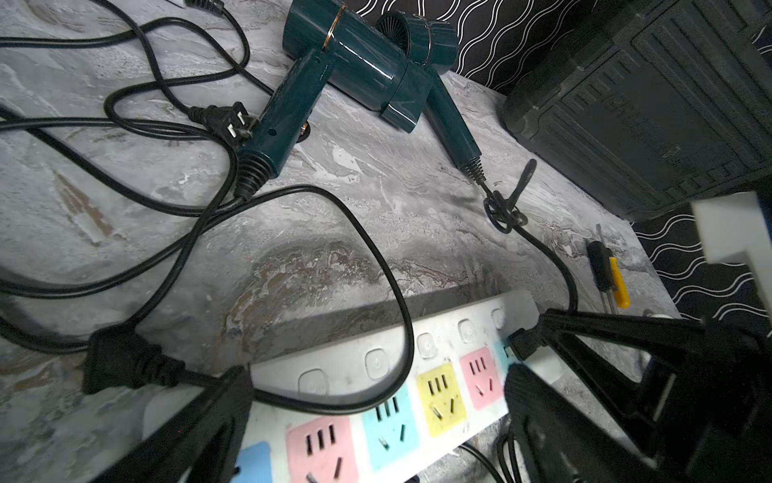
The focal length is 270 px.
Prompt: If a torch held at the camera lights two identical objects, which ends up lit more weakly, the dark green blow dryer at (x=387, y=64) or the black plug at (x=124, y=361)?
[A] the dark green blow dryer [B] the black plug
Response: [A]

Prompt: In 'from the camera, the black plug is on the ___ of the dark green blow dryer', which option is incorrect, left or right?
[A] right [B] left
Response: [A]

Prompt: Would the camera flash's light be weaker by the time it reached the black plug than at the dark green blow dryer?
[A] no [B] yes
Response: [A]

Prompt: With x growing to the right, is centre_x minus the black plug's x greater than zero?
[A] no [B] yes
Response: [B]

